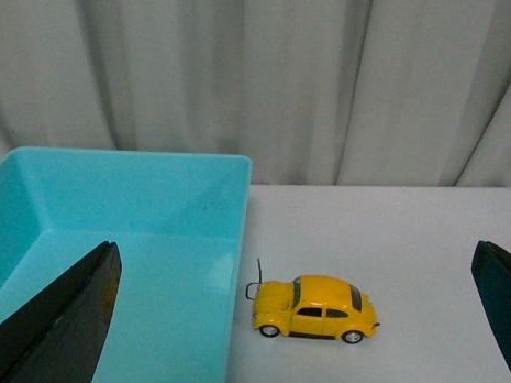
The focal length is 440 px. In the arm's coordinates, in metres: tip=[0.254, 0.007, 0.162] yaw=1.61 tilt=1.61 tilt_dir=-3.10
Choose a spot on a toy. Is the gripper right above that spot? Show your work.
Toy: at (318, 306)
Spot straight below the gripper: below the picture
Gap right in the picture ≈ 0.052 m
Gap up in the picture ≈ 0.178 m
Picture right, in the arm's axes = (cos(yaw), sin(yaw)) = (cos(1.61), sin(1.61)) = (-0.039, 0.999)
Picture up, in the arm's axes = (-sin(yaw), cos(yaw)) = (-0.999, -0.039)
Move = gap right * picture right + gap up * picture up = 0.052 * (-0.039, 0.999) + 0.178 * (-0.999, -0.039) = (-0.180, 0.045) m
Target = tip + move = (0.254, 0.007) + (-0.180, 0.045) = (0.074, 0.052) m
Length of the move = sqrt((-0.180)^2 + 0.045^2) = 0.186 m
Lined up (within 0.02 m)? 0.186 >= 0.02, so no
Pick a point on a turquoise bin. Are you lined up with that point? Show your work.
Turquoise bin: at (170, 209)
Spot straight below the gripper: below the picture
Gap right in the picture ≈ -0.087 m
Gap up in the picture ≈ 0.306 m
Picture right, in the arm's axes = (cos(yaw), sin(yaw)) = (cos(1.61), sin(1.61)) = (-0.039, 0.999)
Picture up, in the arm's axes = (-sin(yaw), cos(yaw)) = (-0.999, -0.039)
Move = gap right * picture right + gap up * picture up = -0.087 * (-0.039, 0.999) + 0.306 * (-0.999, -0.039) = (-0.302, -0.099) m
Target = tip + move = (0.254, 0.007) + (-0.302, -0.099) = (-0.048, -0.092) m
Length of the move = sqrt((-0.302)^2 + (-0.099)^2) = 0.318 m
Lined up (within 0.02 m)? 0.318 >= 0.02, so no
